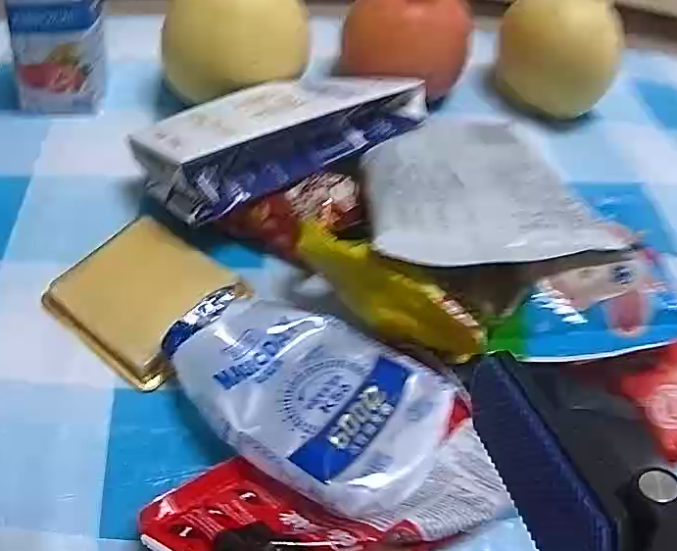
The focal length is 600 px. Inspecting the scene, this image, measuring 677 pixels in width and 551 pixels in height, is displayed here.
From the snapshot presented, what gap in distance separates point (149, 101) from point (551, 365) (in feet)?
0.80

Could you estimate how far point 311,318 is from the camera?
20.1cm

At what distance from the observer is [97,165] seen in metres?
0.27

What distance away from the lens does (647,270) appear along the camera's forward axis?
195 millimetres

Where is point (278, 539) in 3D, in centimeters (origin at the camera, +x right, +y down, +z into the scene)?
(-1.4, 7.3, 15.4)

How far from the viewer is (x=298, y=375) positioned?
0.18 m

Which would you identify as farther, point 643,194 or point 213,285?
point 643,194

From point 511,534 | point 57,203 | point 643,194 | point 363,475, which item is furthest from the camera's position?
point 643,194

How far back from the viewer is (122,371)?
0.20 m

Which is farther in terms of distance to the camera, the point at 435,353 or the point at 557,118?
the point at 557,118

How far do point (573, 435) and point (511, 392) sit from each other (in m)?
0.01

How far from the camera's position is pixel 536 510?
0.09 m

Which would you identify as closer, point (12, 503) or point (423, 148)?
point (12, 503)

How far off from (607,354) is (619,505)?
122 millimetres

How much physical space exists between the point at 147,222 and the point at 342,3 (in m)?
1.25

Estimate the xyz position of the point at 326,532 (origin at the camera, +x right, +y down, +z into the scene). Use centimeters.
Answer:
(-0.1, 7.1, 15.6)

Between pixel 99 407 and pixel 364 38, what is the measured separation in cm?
22.5

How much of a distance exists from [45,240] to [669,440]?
0.26 meters

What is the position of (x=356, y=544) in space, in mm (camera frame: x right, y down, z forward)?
(7, 74, 155)

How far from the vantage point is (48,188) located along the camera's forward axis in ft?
0.84

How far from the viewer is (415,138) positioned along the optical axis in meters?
0.28

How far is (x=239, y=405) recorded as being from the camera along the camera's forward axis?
176 mm

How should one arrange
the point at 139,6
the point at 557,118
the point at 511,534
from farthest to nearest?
the point at 139,6, the point at 557,118, the point at 511,534
